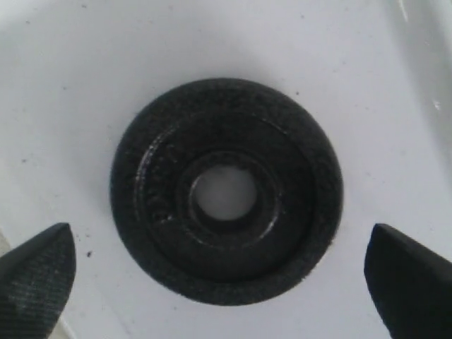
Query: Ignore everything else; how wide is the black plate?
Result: 9.1 centimetres
